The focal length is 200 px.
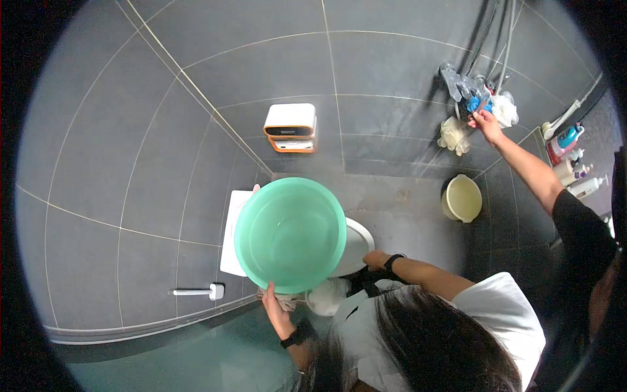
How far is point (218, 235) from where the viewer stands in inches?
37.43

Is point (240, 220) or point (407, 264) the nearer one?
point (407, 264)

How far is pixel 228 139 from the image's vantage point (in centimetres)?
99.5

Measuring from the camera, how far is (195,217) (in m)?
0.773

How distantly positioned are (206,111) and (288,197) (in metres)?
0.647

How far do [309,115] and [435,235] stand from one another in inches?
49.36

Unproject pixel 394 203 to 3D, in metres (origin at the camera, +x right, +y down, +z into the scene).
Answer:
(0.559, 0.048, 1.502)

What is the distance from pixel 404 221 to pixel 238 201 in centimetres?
118.6

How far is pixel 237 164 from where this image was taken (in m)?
1.121

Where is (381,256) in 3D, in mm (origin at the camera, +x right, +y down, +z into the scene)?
(183, 182, 583)

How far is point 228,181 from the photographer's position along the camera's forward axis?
1.048 m

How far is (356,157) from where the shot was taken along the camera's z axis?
1.285 metres

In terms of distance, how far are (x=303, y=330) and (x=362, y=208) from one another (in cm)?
118.0

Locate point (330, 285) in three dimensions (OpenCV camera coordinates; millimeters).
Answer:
(48, 531, 1125)

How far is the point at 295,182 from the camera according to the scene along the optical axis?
59.0cm

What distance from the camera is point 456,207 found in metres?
1.228

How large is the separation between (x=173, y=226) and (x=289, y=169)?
99.8 centimetres

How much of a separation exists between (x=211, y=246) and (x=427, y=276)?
0.949 m

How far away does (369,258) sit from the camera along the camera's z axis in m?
0.623

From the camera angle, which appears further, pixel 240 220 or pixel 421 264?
pixel 240 220
